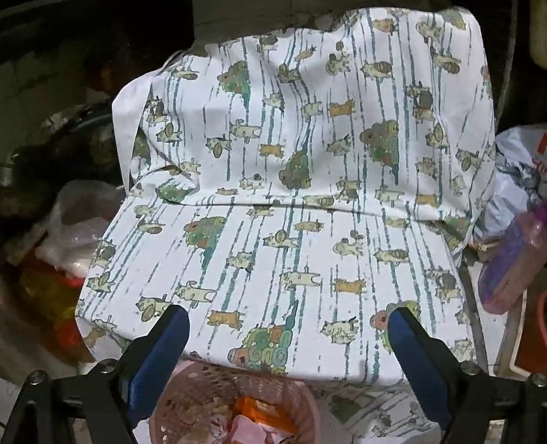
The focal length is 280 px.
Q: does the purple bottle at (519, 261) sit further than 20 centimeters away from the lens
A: Yes.
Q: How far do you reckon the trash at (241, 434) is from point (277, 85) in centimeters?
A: 59.3 centimeters.
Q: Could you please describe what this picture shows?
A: A white cloth printed with cartoon animals and trees is draped over something in a cluttered space, with a gripper's dark fingers in the foreground and various bags and containers around it.
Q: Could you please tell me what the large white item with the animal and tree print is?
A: It is a patterned cloth draped as a cover.
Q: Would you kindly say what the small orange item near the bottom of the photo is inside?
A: It is inside a round, pinkish container.
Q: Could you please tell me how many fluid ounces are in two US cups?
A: There are 16 US fluid ounces in two US cups.
